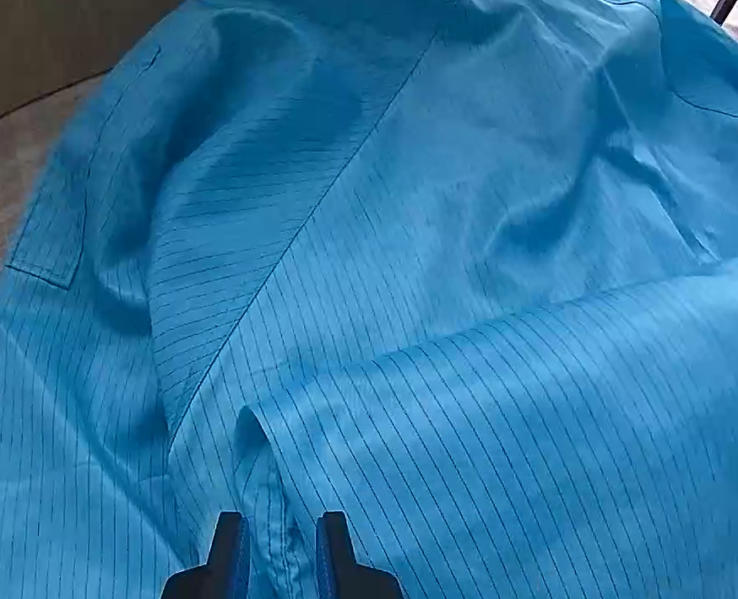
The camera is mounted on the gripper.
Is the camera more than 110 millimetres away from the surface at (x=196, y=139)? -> Yes.
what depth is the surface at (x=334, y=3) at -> 25.3 centimetres.
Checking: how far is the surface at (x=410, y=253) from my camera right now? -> 23.0 centimetres.
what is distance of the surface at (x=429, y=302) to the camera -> 22.1 centimetres.
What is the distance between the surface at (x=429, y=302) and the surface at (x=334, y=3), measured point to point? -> 17.2 centimetres.
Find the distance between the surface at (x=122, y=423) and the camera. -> 18.3 centimetres.
